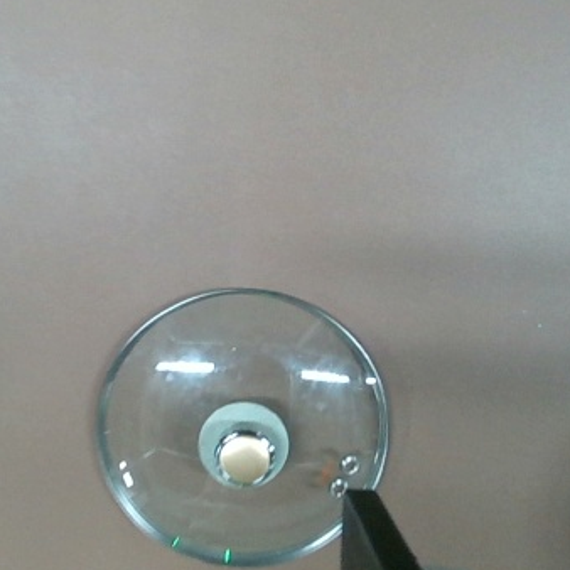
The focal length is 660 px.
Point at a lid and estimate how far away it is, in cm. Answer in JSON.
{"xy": [245, 414], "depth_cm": 51.4}
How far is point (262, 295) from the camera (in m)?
0.532
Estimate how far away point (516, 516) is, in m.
0.543
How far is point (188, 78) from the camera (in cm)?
51.3
